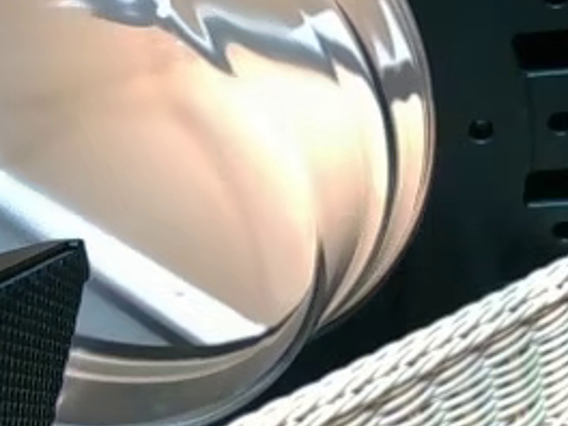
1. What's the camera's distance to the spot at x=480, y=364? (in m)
0.326
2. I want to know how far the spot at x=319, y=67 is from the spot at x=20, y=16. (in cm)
10.4
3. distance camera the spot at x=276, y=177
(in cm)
31.0
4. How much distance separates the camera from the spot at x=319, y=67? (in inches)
11.9
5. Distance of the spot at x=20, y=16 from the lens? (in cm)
29.1
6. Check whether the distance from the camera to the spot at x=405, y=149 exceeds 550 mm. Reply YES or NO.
NO.
